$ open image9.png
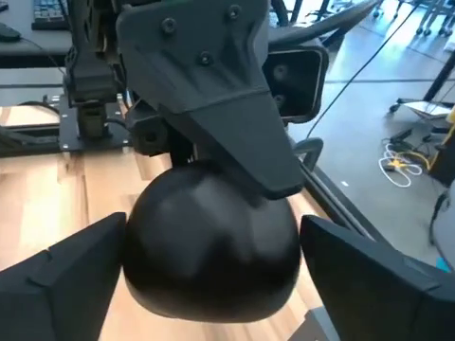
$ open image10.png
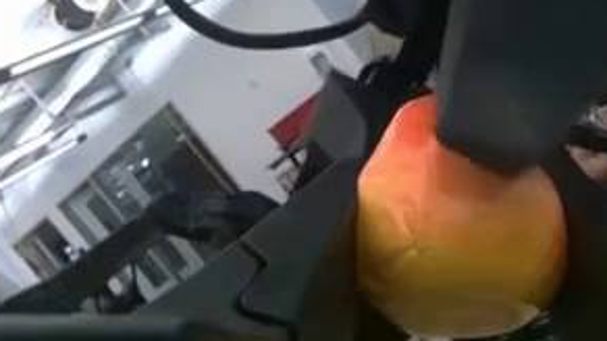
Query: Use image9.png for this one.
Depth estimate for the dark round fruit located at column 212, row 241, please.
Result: Approx. 3.5 inches.
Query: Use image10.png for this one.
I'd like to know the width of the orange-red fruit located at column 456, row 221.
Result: Approx. 1.1 inches.
